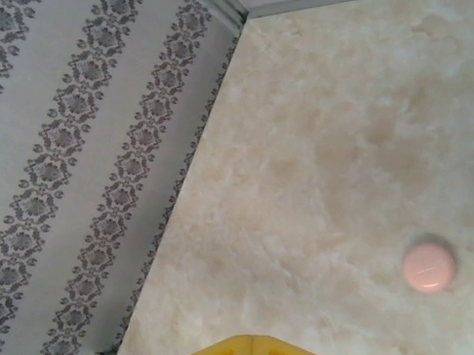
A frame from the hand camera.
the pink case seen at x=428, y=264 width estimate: 47 mm
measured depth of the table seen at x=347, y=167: 488 mm
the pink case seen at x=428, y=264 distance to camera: 374 mm
